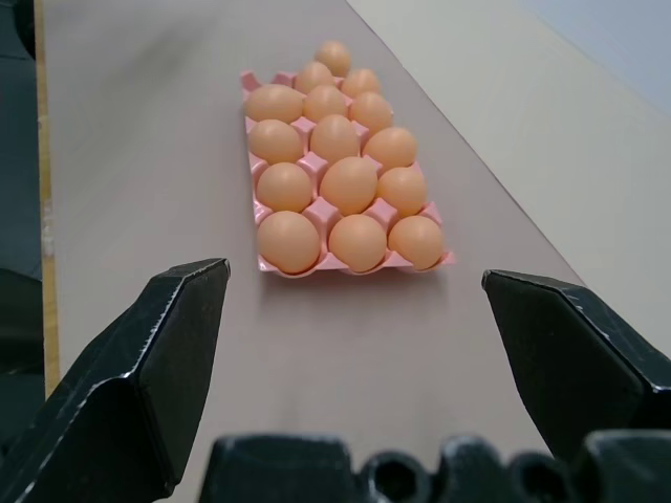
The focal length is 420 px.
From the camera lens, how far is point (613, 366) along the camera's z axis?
0.201 ft

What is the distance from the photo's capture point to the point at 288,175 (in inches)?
11.39

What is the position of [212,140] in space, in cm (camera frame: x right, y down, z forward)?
(-10.4, -9.8, 36.7)

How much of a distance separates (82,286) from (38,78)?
0.255 m

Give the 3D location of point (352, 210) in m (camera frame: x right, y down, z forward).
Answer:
(0.017, -0.030, 0.301)

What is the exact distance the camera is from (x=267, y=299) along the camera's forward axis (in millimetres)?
272

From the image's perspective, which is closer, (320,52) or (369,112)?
(369,112)

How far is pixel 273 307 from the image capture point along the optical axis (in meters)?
0.268

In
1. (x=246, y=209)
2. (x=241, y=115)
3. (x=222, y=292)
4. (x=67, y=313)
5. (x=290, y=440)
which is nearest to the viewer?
(x=290, y=440)

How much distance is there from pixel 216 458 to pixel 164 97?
41.3 cm

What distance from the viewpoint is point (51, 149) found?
0.327 metres

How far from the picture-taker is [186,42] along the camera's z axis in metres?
0.467

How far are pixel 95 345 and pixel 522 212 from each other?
1.262 feet

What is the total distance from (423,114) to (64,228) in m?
0.363

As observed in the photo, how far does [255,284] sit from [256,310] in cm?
2.2

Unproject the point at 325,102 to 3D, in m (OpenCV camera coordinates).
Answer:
(-0.004, -0.130, 0.359)

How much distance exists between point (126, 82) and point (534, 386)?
1.451ft

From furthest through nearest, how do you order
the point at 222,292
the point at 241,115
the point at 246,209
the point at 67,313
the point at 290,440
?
the point at 241,115 → the point at 246,209 → the point at 67,313 → the point at 222,292 → the point at 290,440

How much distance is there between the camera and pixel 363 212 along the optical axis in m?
0.304

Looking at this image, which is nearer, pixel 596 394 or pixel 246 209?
pixel 596 394

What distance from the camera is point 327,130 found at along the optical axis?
33.2 cm

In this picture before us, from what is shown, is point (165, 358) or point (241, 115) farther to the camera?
point (241, 115)

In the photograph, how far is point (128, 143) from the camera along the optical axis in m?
0.346
